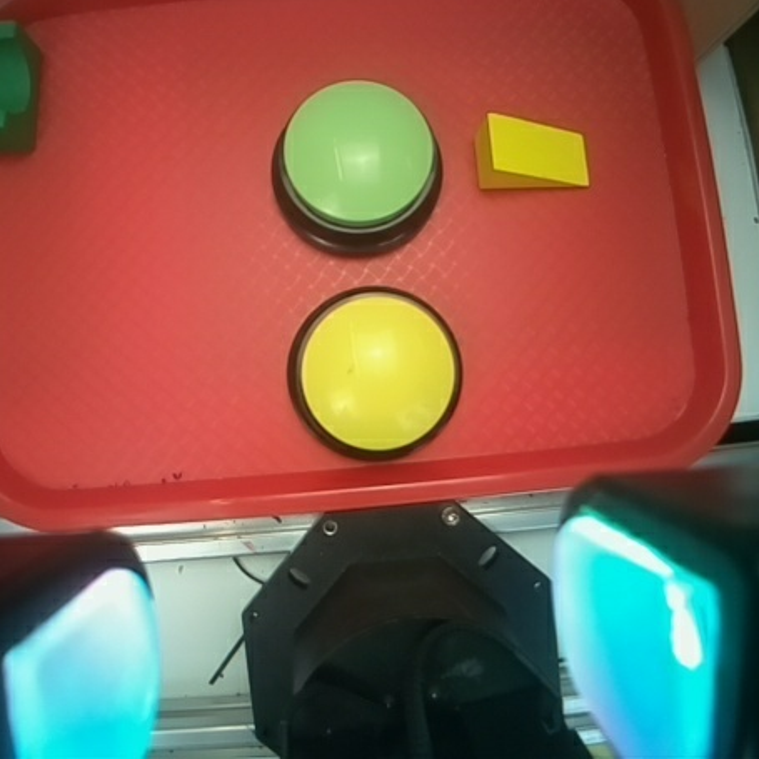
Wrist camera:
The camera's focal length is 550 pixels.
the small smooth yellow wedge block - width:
0.03 m
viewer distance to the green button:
0.25 m
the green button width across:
0.07 m
